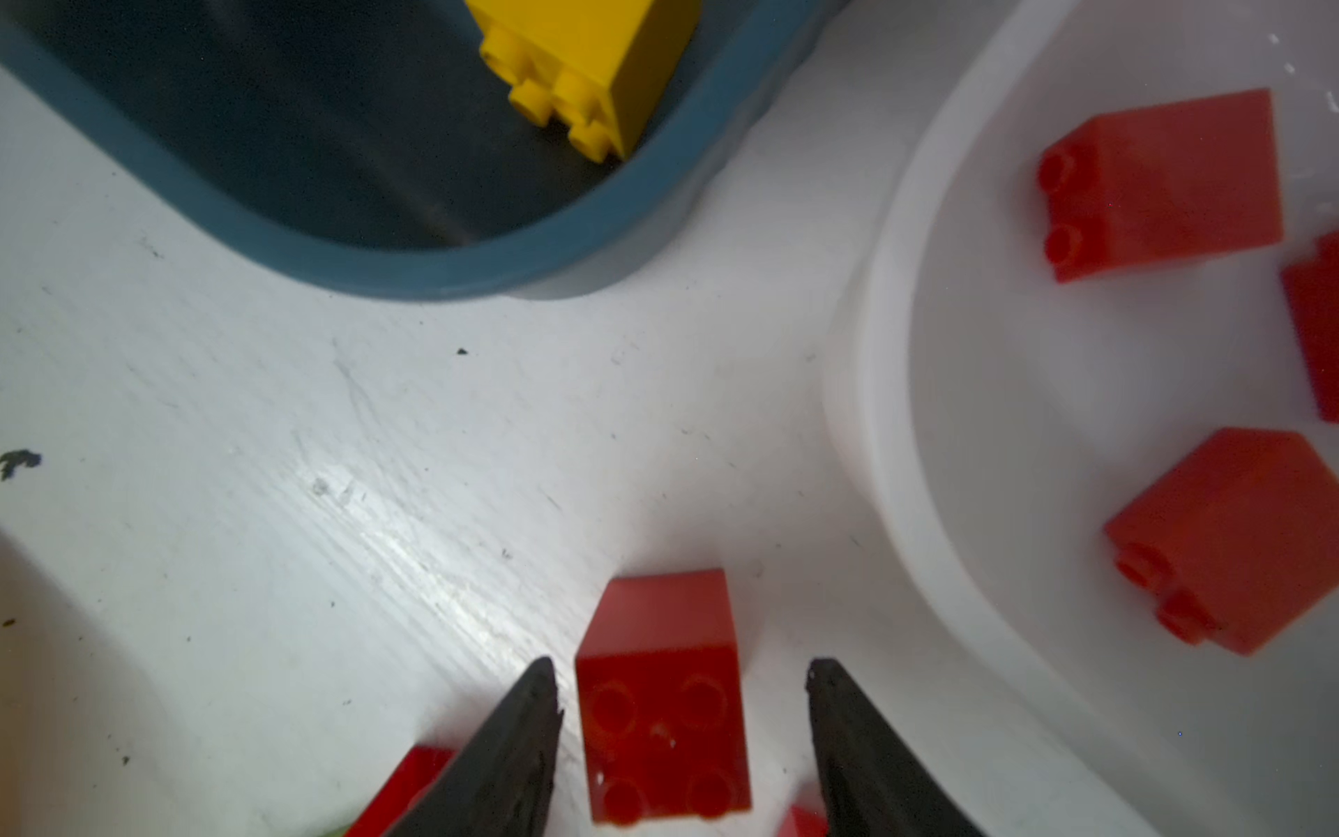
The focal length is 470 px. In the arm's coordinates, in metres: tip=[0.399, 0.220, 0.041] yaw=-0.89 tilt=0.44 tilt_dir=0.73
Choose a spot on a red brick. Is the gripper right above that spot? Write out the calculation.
Red brick: at (663, 725)
Where the gripper would land: (672, 684)
Error right in the image: about -0.001 m
Error up in the image: about -0.003 m
Image right, in the arm's axes = (cos(yaw), sin(yaw)) = (cos(-0.89), sin(-0.89)) = (0.629, -0.777)
Image up, in the arm's axes = (-sin(yaw), cos(yaw)) = (0.777, 0.629)
Move = error right * image right + error up * image up = -0.001 * (0.629, -0.777) + (-0.003) * (0.777, 0.629) = (-0.003, -0.001) m
Goal = tip + move = (0.399, 0.220) + (-0.003, -0.001) = (0.396, 0.219) m
Distance to move = sqrt((-0.003)^2 + (-0.001)^2) = 0.003 m
Lined up (within 0.02 m)? 0.003 < 0.02, so yes
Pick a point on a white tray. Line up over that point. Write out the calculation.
White tray: at (880, 434)
Where the gripper would land: (672, 684)
Error right in the image: about 0.029 m
Error up in the image: about 0.050 m
Image right, in the arm's axes = (cos(yaw), sin(yaw)) = (cos(-0.89), sin(-0.89)) = (0.629, -0.777)
Image up, in the arm's axes = (-sin(yaw), cos(yaw)) = (0.777, 0.629)
Move = error right * image right + error up * image up = 0.029 * (0.629, -0.777) + 0.050 * (0.777, 0.629) = (0.057, 0.009) m
Goal = tip + move = (0.399, 0.220) + (0.057, 0.009) = (0.456, 0.229) m
Distance to move = sqrt(0.057^2 + 0.009^2) = 0.058 m
Lined up before moving (within 0.02 m)? 0.058 >= 0.02, so no
